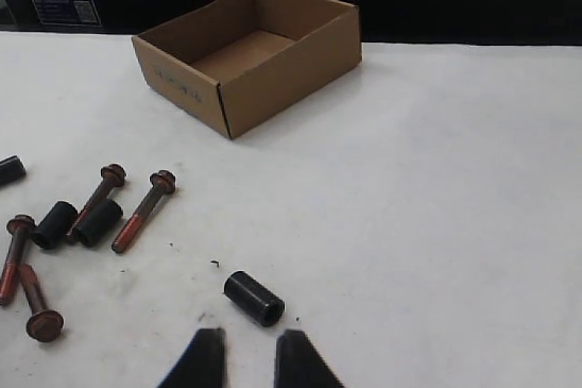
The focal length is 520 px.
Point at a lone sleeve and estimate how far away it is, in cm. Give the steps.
Pixel: (255, 298)
Opposite edges: (228, 277), (278, 319)
Size in pixels = √((278 - 228)² + (319 - 277)²) = 65 px
Actual size ≈ 3.8 cm
Distance = focal length × actual size / size in pixels = 520 × 3.8 / 65 = 30.4 cm
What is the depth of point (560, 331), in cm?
25.2
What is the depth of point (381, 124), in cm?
40.3
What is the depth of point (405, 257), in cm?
30.3
